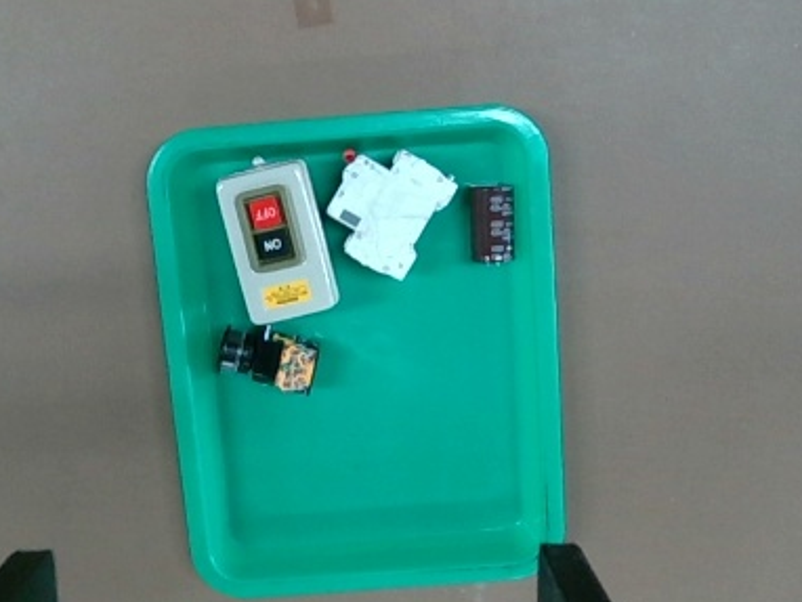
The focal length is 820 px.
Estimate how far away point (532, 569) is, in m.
0.57
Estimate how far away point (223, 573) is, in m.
0.58
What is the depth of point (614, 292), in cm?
57.2
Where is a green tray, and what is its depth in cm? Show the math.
Location: (414, 470)
Opposite edges: (343, 119), (380, 585)
Size in the image = sqrt((380 - 343)**2 + (585 - 119)**2) = 467 px
Physical size ~ 32.9 cm
Depth = focal length * physical size / size in the image = 820 * 32.9 / 467 = 57.8 cm
